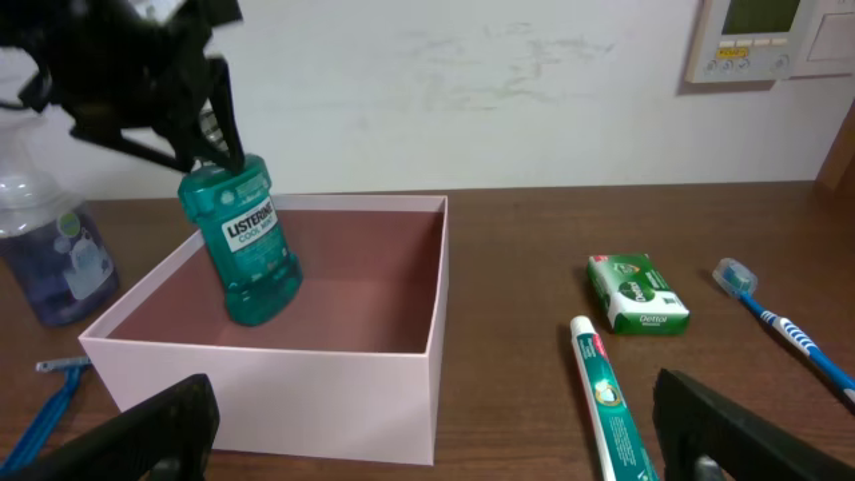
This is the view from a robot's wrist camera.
In a left-right flipped copy of this picture, which side would the green Listerine bottle at (227,201) be on relative to the green packet at (645,309), right or left? Answer in JSON.

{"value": "right"}

If the green Listerine bottle at (227,201) is handed over to where the green packet at (645,309) sits, which way does it travel in the image, left or right? Answer in JSON.

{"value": "right"}

